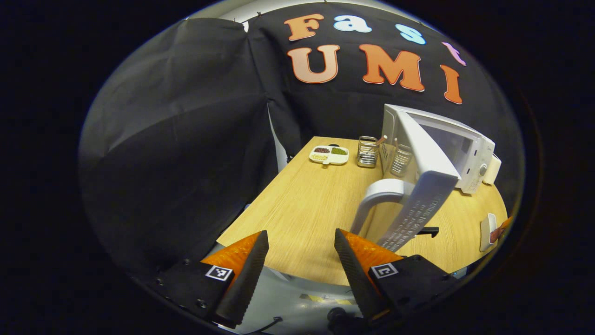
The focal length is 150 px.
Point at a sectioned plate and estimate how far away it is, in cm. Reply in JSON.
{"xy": [335, 158], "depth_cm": 62.4}
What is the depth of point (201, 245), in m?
0.694
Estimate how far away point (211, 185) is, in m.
0.733
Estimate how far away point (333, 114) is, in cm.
89.9
